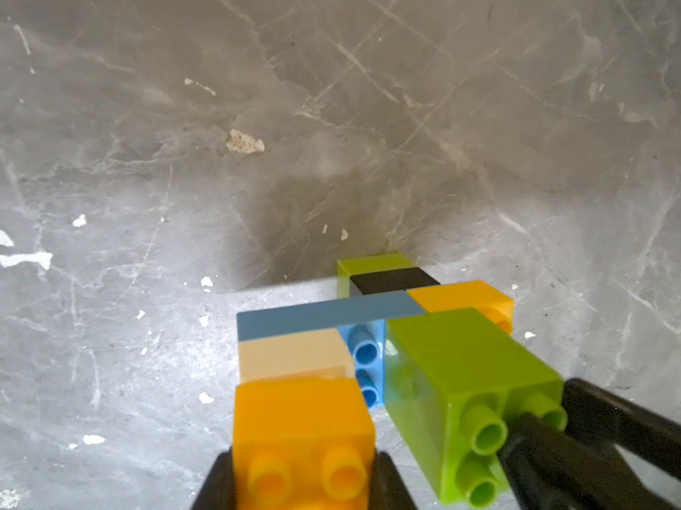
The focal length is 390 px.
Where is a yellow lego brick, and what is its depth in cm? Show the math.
Pixel: (301, 421)
Edges: (234, 474), (370, 466)
Apparent size = √((370 − 234)² + (474 − 466)²) = 136 px
Actual size ≈ 3.0 cm
Depth = focal length × actual size / apparent size = 390 × 3.0 / 136 = 8.6 cm
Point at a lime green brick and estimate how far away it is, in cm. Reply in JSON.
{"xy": [465, 379], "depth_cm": 10.1}
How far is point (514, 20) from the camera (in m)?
0.166
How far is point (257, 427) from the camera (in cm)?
9.1
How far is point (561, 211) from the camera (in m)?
0.197
